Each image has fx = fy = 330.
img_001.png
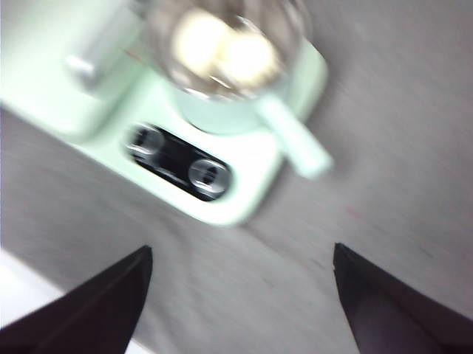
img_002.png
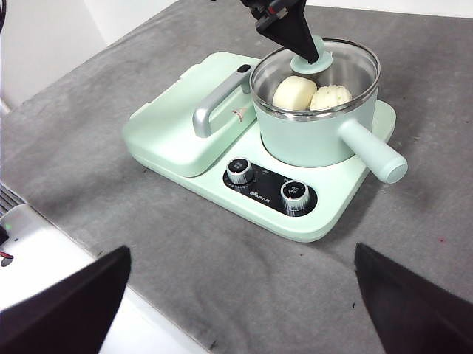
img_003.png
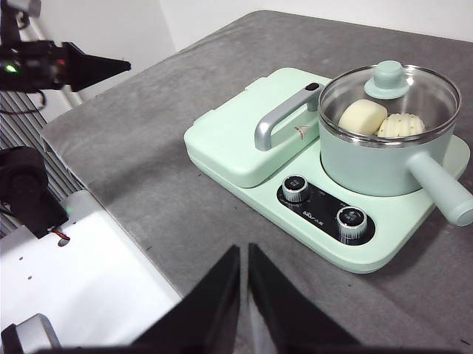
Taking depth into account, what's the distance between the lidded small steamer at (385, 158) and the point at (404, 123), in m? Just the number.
0.062
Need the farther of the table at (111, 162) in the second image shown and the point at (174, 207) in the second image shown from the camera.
table at (111, 162) in the second image shown
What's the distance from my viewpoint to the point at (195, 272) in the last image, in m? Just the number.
0.450
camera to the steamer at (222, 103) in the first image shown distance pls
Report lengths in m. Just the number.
0.308
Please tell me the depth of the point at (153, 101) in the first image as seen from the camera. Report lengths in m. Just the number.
0.394
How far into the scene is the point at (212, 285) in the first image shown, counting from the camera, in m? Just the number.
0.382
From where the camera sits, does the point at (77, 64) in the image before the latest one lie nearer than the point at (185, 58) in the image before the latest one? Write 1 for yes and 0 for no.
0
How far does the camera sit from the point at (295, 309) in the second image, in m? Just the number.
0.373
